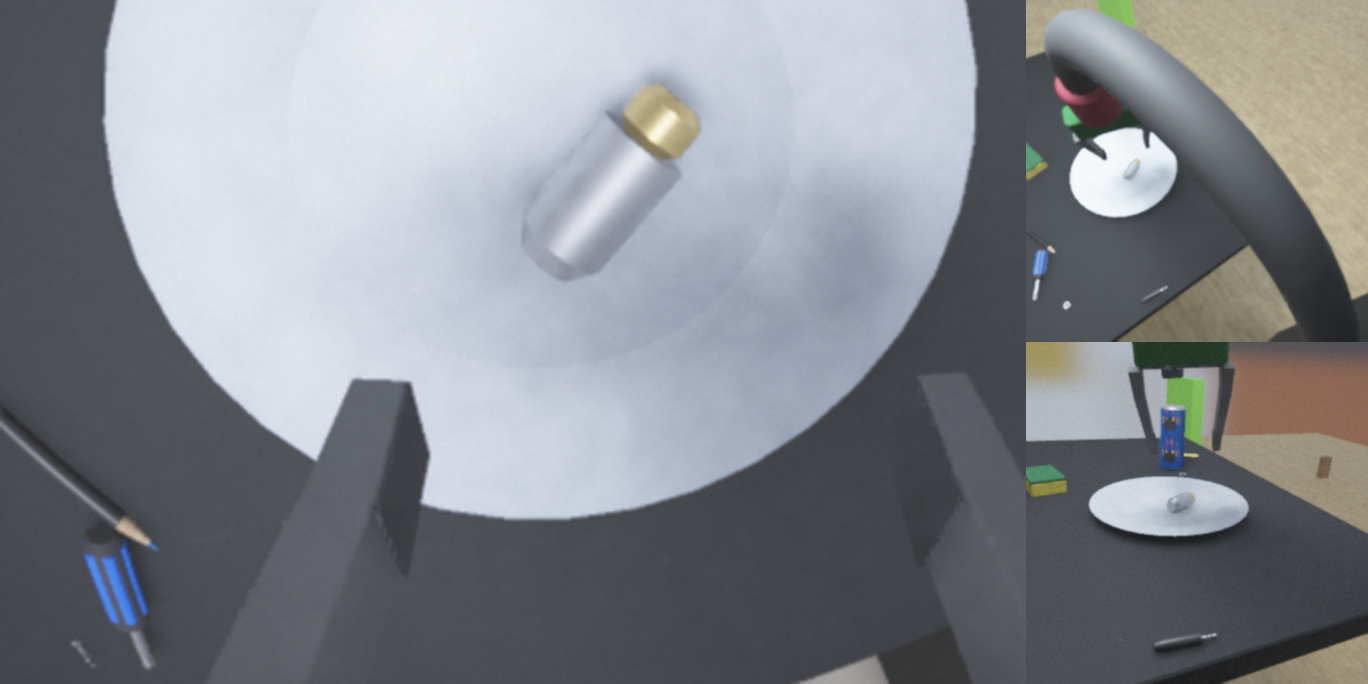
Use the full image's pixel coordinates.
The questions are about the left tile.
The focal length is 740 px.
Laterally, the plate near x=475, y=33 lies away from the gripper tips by 4.3 centimeters to the left.
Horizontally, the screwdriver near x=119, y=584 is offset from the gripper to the left.
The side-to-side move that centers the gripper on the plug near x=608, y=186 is 0.9 centimeters to the left.
